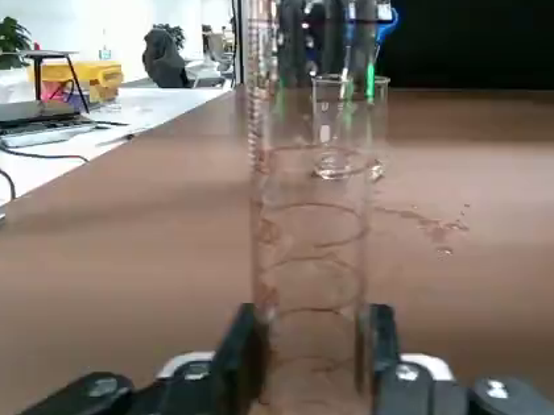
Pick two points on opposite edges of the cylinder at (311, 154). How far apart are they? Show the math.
Real size: about 3.0 cm
Endpoints: (251, 154), (370, 155)
Size in the image = sqrt((370 - 251)^2 + (155 - 154)^2) = 119 px
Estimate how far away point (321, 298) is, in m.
0.131
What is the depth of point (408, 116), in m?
1.049
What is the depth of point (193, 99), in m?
1.250
